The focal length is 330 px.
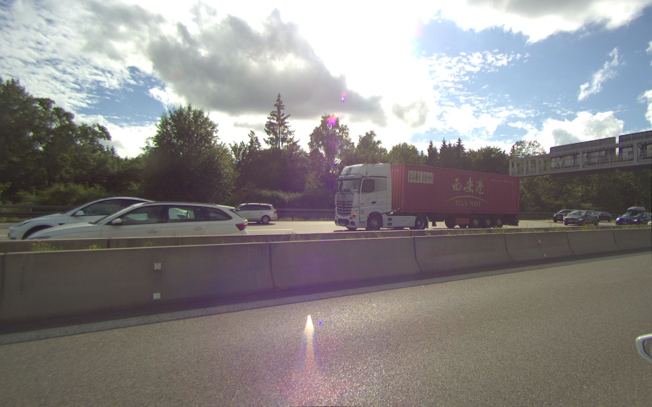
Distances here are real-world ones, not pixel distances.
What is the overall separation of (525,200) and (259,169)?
46.5 m

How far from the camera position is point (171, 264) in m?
5.12

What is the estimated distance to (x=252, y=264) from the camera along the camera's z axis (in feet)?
18.9

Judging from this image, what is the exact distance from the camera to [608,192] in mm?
68732

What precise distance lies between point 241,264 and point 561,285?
6073 mm

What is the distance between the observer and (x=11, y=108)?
113 feet

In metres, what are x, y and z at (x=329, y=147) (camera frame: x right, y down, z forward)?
(0.10, -9.05, 54.15)

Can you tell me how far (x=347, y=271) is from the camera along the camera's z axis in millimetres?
6591

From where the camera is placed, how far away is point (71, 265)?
4478 millimetres

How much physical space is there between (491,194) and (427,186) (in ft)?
21.9

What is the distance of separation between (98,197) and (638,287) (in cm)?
3338

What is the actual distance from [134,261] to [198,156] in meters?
31.8

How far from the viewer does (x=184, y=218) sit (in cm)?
793

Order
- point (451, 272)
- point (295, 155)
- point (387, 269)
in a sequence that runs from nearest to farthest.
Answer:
point (387, 269), point (451, 272), point (295, 155)

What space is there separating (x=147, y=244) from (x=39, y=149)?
39.6 metres

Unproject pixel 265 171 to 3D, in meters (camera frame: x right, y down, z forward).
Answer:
(-9.05, -4.72, 47.93)

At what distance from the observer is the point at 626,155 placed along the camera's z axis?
1564 inches

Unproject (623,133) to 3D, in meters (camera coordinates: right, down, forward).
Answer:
(35.48, -8.37, 40.15)

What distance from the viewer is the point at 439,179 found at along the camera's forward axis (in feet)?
72.6

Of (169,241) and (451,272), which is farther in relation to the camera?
(451,272)

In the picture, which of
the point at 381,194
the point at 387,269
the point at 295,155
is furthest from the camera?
the point at 295,155

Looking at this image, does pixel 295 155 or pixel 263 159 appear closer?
pixel 263 159
